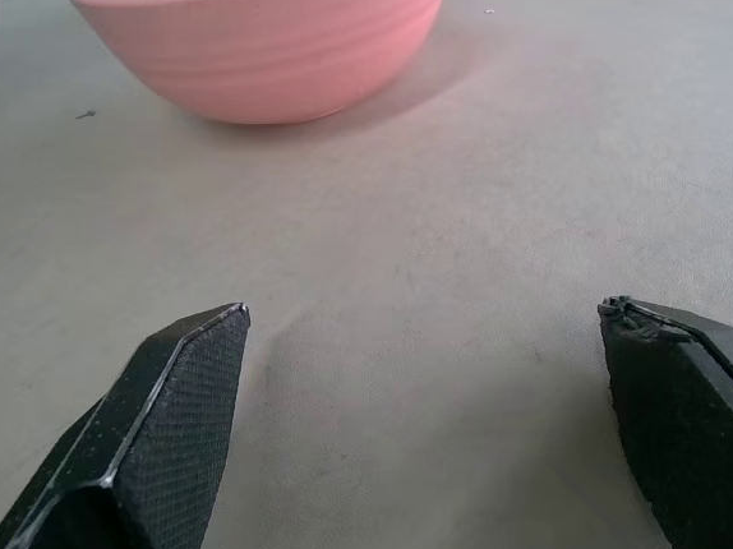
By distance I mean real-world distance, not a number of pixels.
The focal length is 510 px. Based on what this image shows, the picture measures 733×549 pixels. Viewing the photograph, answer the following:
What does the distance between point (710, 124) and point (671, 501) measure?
125 mm

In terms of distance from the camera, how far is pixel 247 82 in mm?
154

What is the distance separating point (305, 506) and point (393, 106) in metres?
0.144

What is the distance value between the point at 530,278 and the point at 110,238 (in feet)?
0.419

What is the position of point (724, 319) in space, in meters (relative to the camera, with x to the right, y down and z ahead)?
(0.074, 0.009, 0.102)

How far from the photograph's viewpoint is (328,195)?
0.156 meters

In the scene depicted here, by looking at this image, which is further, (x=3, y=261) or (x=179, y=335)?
(x=3, y=261)

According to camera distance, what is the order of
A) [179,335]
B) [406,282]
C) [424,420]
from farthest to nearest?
[406,282]
[424,420]
[179,335]

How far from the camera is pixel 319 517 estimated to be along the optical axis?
0.089 metres

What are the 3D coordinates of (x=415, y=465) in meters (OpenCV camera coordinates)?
(0.009, 0.035, 0.092)

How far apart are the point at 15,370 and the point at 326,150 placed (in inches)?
4.39

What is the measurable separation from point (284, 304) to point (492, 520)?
69 millimetres

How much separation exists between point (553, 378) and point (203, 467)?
6.7cm

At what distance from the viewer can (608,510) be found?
8.1cm

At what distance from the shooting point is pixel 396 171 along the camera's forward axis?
15.8 cm

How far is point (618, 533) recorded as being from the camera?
0.079 metres

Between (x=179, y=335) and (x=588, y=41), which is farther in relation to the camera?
(x=588, y=41)

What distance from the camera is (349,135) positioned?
7.02 inches

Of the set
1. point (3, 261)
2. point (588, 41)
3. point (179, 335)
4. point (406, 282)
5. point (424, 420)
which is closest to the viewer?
point (179, 335)

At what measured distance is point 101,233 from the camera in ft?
0.536

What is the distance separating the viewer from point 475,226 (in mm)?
134

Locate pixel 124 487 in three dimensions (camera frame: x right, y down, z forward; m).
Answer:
(-0.027, 0.024, 0.056)
